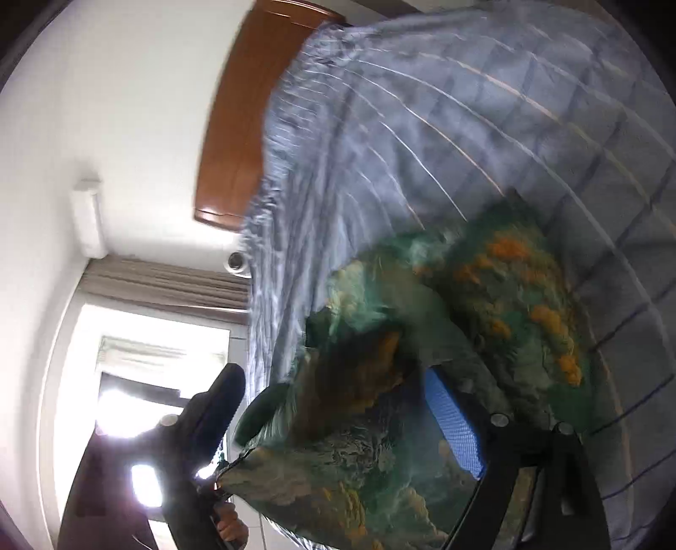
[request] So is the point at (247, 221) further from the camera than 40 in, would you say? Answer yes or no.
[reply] yes
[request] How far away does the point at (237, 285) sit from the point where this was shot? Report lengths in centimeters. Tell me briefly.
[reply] The point at (237, 285) lies at roughly 254.8 cm from the camera.
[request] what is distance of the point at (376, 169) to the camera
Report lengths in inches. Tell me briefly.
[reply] Along the camera's viewing axis, the point at (376, 169) is 13.8 in out.
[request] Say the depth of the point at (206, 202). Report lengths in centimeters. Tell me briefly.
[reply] The estimated depth of the point at (206, 202) from the camera is 176.9 cm.
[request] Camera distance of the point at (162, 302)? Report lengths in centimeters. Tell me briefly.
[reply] The depth of the point at (162, 302) is 210.3 cm.
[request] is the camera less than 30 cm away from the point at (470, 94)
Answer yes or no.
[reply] yes
